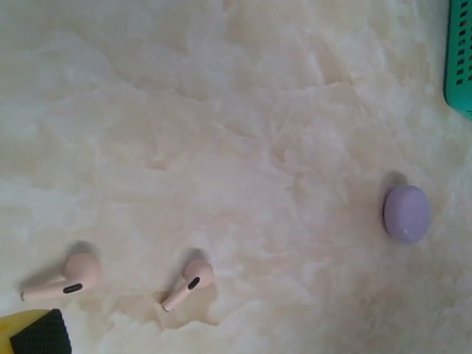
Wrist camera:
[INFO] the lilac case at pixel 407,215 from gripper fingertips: 269mm
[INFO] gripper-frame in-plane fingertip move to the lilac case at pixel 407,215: right: 107mm; down: 102mm
